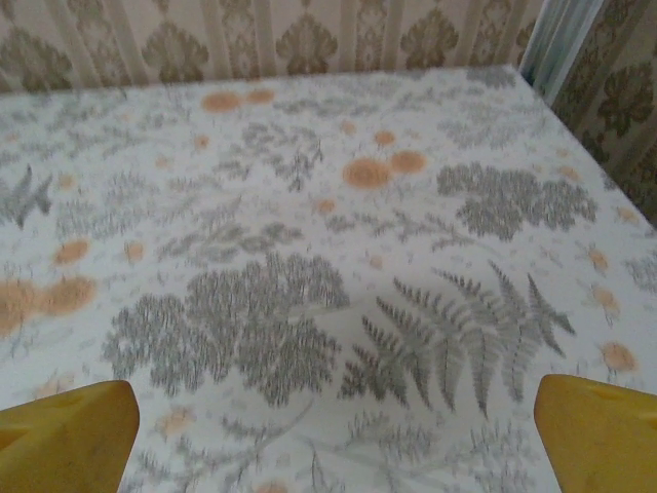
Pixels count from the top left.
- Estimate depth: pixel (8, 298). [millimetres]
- roughly 263 millimetres
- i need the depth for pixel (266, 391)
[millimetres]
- roughly 228 millimetres
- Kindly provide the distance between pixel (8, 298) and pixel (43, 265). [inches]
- roughly 1.2 inches
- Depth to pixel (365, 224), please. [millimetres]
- roughly 311 millimetres
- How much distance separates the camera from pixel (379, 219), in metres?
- roughly 0.314 metres
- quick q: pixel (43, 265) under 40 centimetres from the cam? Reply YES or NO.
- YES
